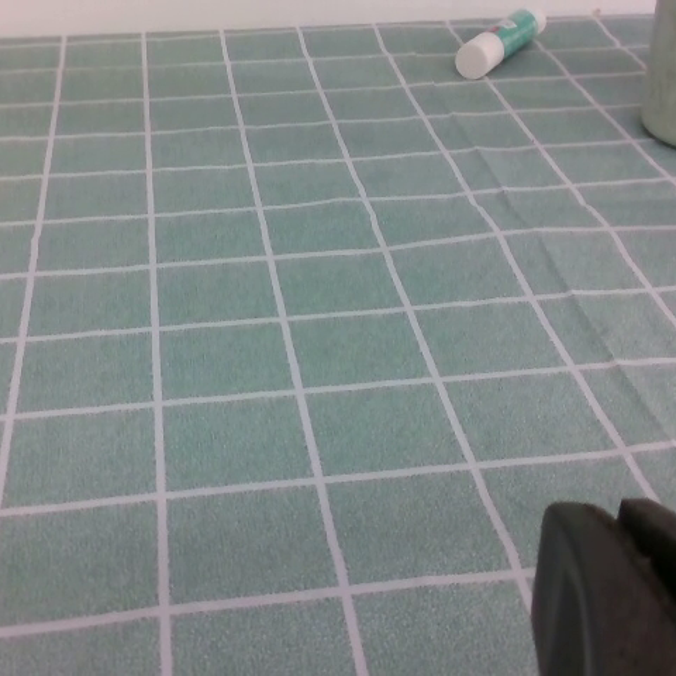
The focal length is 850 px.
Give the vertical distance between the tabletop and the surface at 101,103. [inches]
0.0 inches
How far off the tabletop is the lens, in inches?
7.9 inches
